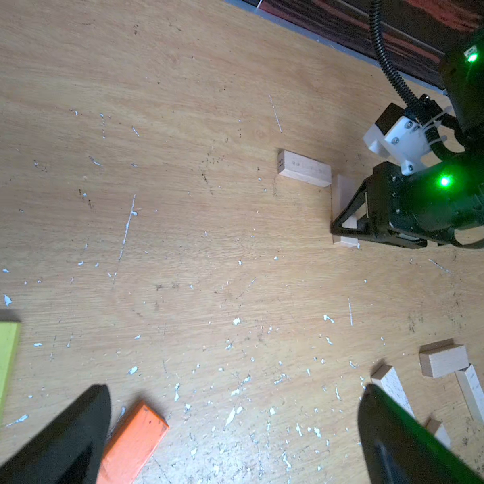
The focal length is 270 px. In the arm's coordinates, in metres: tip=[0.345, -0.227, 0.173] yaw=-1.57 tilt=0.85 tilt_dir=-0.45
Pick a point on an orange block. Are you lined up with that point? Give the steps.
Orange block: pixel (134, 442)
Spot straight below the gripper: (144, 355)
Error right in the image ≈ -0.005 m
Error up in the image ≈ -0.057 m
Image right, in the arm's axes = (cos(yaw), sin(yaw)) = (cos(-1.57), sin(-1.57)) = (0.001, -1.000)
Image up, in the arm's axes = (-sin(yaw), cos(yaw)) = (1.000, 0.001)
Move = error right * image right + error up * image up = -0.005 * (0.001, -1.000) + (-0.057) * (1.000, 0.001) = (-0.057, 0.005) m
New position = tip + move = (0.345, -0.227) + (-0.057, 0.005) = (0.288, -0.222) m
Distance to move = sqrt((-0.057)^2 + 0.005^2) = 0.057 m
Lined up (within 0.02 m)? 0.057 >= 0.02, so no
